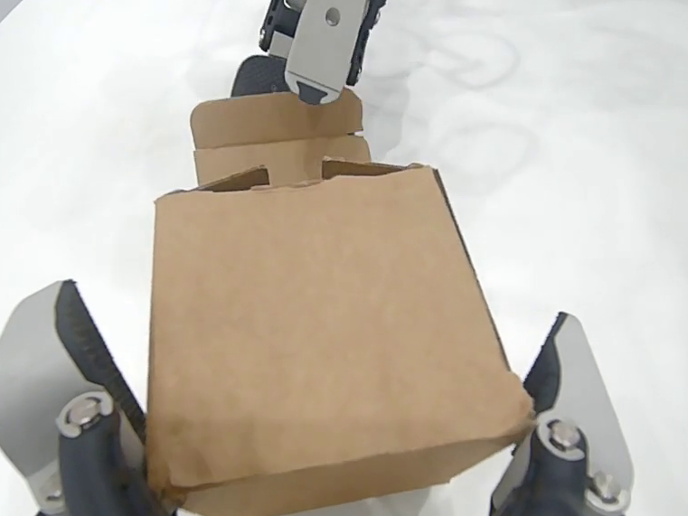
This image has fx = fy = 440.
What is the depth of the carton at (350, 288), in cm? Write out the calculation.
True size: about 7.7 cm
Edges: (151, 326), (471, 266)
Size in pixels = sqrt((471 - 151)^2 + (326 - 266)^2) = 326 px
Depth = focal length * true size / size in pixels = 440 * 7.7 / 326 = 10.4 cm
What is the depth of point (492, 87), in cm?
27.6
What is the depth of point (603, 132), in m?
0.256
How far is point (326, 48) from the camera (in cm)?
15.1
